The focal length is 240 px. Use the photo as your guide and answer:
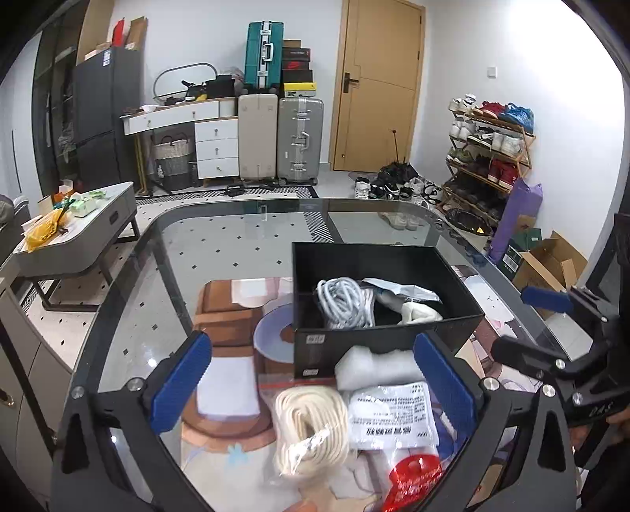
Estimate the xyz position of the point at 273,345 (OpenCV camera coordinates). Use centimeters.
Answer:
(-4.0, 8.4, 23.2)

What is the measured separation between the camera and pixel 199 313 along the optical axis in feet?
0.830

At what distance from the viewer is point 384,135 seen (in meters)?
2.224

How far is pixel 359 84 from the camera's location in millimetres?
1859

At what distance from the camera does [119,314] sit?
0.254 meters

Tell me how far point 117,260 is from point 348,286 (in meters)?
1.346

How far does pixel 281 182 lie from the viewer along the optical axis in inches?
73.99

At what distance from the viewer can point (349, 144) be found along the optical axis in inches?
88.33

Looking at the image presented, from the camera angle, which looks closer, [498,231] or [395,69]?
[498,231]

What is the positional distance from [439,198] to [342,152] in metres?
1.080

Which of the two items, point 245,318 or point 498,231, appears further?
point 498,231

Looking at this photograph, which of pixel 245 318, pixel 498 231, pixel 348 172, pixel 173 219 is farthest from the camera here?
pixel 348 172

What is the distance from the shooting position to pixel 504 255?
113.1 cm

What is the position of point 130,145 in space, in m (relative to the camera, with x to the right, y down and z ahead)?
(-1.580, -1.005, 1.455)

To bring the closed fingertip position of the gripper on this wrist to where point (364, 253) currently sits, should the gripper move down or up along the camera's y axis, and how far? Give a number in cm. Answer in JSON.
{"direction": "up", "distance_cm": 4.4}

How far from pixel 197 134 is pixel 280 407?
1.938 m

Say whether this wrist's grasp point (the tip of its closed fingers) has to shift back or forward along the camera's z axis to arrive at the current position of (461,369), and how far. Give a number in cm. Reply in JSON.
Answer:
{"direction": "back", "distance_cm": 6.0}

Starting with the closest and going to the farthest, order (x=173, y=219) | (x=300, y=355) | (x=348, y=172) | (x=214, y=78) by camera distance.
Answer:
(x=300, y=355) → (x=173, y=219) → (x=214, y=78) → (x=348, y=172)

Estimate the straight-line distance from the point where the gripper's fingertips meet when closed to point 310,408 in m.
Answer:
0.084

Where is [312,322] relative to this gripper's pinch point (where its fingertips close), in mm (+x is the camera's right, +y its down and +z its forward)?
(-1, 28, 113)

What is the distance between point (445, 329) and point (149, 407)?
0.211m

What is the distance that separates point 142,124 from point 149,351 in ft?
6.465

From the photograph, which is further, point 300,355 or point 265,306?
point 265,306

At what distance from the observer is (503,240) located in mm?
1138

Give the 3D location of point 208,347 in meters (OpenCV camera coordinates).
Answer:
(-0.049, 0.040, 0.100)

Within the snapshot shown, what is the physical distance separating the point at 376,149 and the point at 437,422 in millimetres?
2590

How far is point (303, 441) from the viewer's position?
5.21 inches
